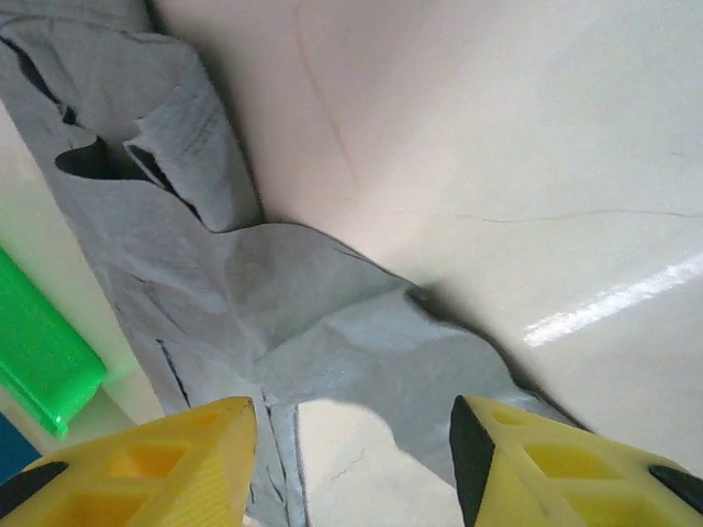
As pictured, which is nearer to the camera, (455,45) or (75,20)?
(455,45)

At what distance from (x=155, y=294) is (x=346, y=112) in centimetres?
24.3

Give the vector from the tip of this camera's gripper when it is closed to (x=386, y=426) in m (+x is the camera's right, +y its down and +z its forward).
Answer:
(0.023, 0.076, 0.197)

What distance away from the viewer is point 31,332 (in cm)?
62.2

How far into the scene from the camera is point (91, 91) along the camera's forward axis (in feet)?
0.834

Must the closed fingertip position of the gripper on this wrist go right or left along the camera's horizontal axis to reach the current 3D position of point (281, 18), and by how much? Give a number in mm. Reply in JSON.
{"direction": "left", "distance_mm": 28}

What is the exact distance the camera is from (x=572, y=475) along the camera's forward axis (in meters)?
0.071

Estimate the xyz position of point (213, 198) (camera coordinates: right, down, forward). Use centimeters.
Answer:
(-6.7, -3.2, 21.3)

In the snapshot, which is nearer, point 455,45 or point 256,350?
point 455,45

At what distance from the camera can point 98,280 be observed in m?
0.456

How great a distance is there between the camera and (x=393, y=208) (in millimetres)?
189

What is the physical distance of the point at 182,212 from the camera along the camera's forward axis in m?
0.247

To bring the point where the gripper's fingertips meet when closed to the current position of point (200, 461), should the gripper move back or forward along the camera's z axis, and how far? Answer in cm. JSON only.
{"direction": "back", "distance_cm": 2.9}

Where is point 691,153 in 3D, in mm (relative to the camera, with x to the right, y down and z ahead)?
(95, -31, 119)

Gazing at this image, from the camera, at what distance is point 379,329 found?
235 millimetres

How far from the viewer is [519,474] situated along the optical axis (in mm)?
61

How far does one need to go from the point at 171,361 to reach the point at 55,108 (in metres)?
0.269

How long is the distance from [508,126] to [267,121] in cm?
11.3

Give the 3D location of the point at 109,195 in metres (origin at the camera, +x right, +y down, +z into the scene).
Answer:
(-0.139, -0.039, 0.249)

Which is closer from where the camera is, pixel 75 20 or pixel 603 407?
pixel 603 407

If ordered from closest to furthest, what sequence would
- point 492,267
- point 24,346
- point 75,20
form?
point 492,267 < point 75,20 < point 24,346

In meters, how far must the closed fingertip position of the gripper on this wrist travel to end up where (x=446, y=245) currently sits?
0.106

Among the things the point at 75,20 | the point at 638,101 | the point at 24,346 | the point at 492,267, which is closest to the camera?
the point at 638,101

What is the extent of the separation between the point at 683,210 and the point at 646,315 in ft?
0.136

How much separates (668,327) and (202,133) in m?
0.199

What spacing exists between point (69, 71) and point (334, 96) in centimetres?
19.7

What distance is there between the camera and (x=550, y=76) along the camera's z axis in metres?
0.129
